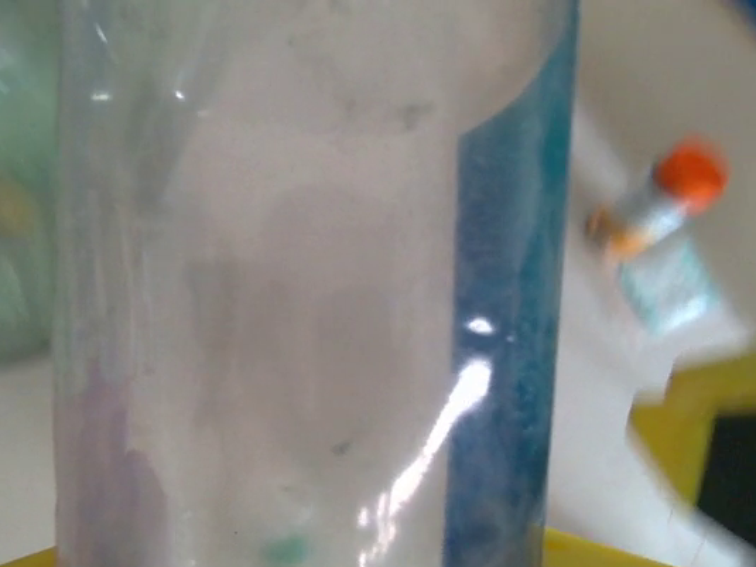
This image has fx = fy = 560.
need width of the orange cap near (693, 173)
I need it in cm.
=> 5.2 centimeters.
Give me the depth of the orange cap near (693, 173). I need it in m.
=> 0.441 meters.
